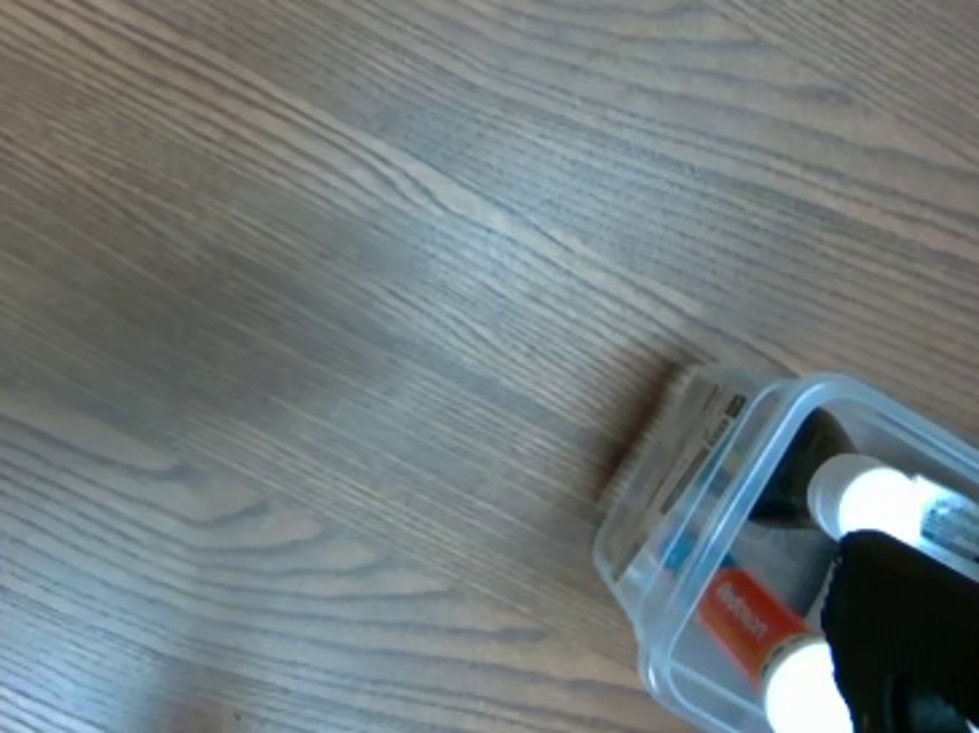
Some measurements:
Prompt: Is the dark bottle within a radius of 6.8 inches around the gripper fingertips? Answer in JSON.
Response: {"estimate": false}

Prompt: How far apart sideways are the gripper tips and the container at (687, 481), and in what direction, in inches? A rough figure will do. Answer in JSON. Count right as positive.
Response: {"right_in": 4}

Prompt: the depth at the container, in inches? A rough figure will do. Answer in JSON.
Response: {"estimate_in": 13}

